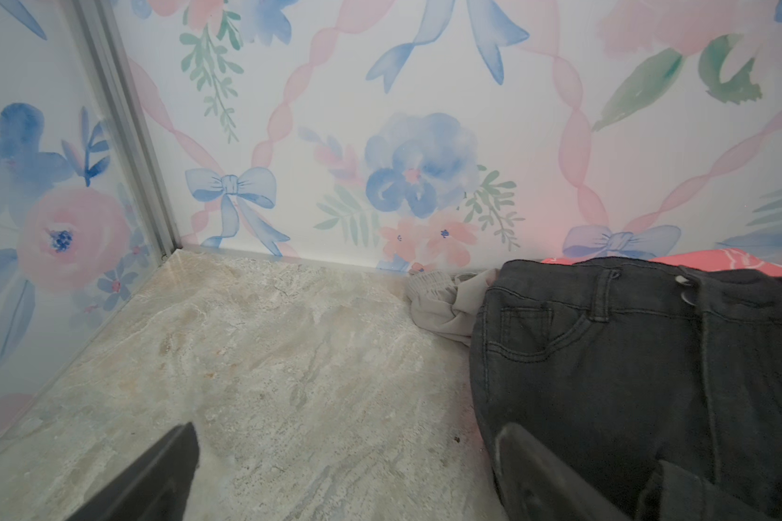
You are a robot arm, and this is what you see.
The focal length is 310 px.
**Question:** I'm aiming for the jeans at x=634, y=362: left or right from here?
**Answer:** right

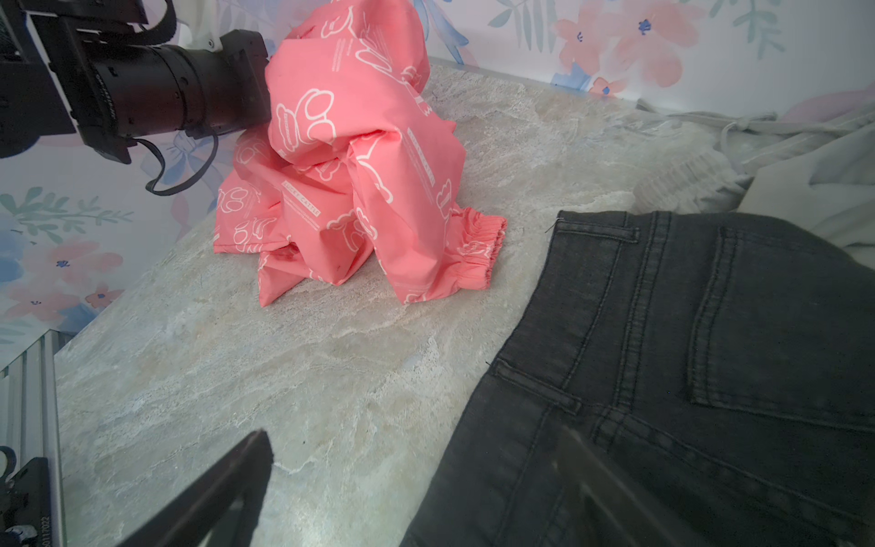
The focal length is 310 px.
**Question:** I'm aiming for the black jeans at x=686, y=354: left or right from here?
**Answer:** right

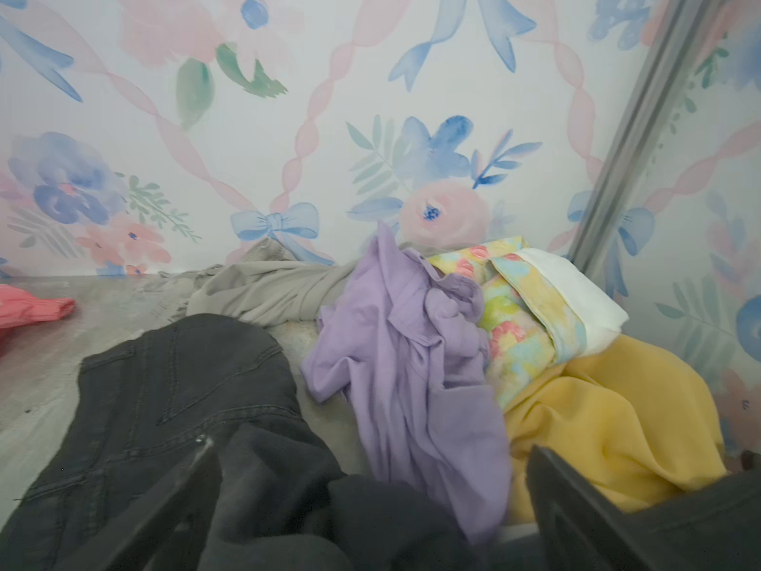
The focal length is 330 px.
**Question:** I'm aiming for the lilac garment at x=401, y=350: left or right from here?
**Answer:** right

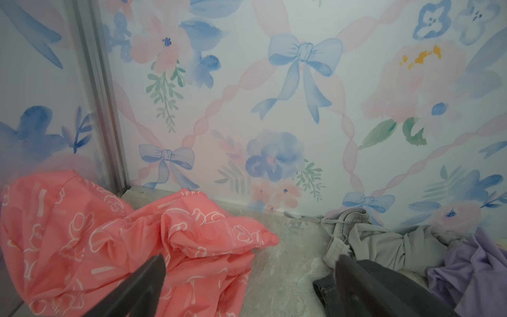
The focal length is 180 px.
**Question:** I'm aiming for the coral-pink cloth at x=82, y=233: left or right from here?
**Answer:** left

